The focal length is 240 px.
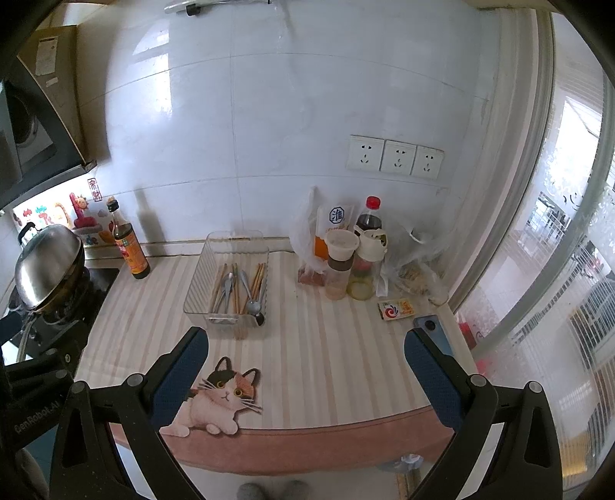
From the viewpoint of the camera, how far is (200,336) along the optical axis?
0.098m

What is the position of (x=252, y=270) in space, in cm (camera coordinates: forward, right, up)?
(63.8, -14.6, -2.3)

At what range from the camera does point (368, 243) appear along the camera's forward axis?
479mm

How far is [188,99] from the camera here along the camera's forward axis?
38.7 centimetres

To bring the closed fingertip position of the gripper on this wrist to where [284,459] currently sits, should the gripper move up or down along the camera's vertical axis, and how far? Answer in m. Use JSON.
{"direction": "down", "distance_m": 0.303}

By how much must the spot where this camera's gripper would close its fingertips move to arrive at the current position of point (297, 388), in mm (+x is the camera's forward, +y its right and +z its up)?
(280, -18, -206)

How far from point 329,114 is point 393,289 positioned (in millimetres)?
455

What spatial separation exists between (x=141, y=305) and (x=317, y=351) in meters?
0.476

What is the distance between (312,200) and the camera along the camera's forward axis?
0.573 metres

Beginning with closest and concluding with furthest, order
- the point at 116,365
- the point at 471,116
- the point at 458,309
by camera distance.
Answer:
the point at 116,365
the point at 471,116
the point at 458,309

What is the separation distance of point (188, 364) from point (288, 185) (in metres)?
0.537

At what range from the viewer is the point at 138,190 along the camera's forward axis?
0.518m

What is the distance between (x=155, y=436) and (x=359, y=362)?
0.467m

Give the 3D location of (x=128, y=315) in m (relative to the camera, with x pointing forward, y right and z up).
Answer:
(0.490, -0.472, -0.142)

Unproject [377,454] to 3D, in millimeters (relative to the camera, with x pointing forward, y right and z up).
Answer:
(307, 128, -345)

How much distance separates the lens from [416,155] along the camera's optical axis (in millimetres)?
518

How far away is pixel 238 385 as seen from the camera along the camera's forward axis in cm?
40.5

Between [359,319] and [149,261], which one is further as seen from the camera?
[149,261]

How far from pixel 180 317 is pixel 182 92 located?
20.91 inches

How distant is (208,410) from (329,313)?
1.137 ft

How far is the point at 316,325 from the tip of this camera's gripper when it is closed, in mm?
407

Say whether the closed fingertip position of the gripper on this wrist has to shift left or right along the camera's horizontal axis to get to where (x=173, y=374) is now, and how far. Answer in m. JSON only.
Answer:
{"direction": "left", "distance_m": 0.052}

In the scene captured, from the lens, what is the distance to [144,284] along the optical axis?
0.575 metres

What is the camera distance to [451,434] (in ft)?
1.031

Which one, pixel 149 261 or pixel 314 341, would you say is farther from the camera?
pixel 149 261

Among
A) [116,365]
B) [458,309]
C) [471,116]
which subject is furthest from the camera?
[458,309]

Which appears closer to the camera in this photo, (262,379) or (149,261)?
(262,379)
